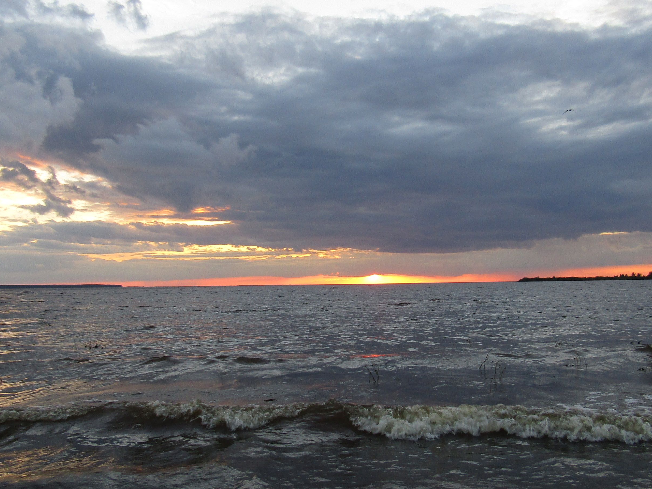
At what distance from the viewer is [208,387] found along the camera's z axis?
17607 mm

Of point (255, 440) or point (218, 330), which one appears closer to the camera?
point (255, 440)

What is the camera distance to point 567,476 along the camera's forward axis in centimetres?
859

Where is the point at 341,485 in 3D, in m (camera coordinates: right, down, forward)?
(0.32, 4.73, 8.56)

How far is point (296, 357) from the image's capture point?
948 inches

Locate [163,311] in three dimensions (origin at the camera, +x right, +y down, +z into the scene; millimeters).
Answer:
(-23622, 10135, 66784)

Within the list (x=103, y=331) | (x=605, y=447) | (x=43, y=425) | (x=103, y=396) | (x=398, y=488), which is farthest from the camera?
(x=103, y=331)

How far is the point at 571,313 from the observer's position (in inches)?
2017

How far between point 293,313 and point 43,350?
3555 cm

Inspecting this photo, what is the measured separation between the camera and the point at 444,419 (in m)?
12.0

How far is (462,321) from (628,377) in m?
26.4

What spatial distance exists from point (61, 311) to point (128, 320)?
23.8 meters

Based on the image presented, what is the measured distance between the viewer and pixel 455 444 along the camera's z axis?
10735 mm

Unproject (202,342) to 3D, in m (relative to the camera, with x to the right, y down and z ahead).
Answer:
(-8.36, 6.91, 31.09)

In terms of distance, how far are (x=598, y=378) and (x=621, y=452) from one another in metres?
9.08

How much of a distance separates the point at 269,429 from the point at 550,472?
713 cm

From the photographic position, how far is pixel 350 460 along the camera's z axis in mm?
9912

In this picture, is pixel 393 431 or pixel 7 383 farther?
pixel 7 383

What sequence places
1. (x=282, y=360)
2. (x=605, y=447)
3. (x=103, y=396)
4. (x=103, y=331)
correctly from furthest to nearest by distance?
(x=103, y=331), (x=282, y=360), (x=103, y=396), (x=605, y=447)

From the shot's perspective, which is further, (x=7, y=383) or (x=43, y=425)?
(x=7, y=383)

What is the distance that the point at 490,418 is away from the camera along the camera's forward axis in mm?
11854

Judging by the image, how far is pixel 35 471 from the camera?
9.65 m

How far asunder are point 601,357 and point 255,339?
853 inches
